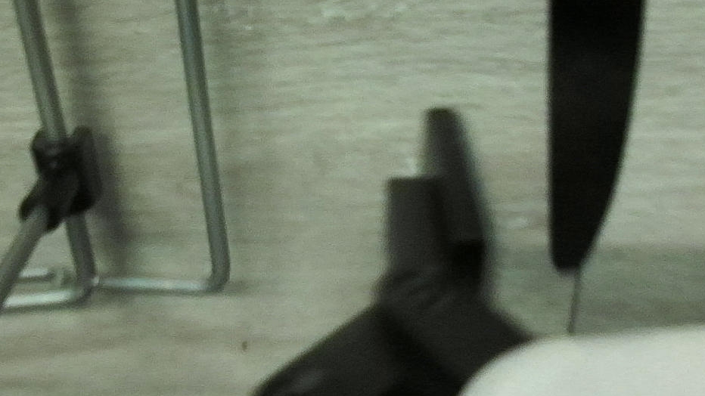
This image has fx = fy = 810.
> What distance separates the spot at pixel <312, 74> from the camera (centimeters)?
18.1 cm
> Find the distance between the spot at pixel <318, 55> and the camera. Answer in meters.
0.179 m
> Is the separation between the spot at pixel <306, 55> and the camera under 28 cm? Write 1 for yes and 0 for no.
1
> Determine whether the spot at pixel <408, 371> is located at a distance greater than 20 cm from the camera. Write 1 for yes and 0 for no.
0
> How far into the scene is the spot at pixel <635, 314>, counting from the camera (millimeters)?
220 mm
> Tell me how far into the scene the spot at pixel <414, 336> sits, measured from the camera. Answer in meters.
0.105 m
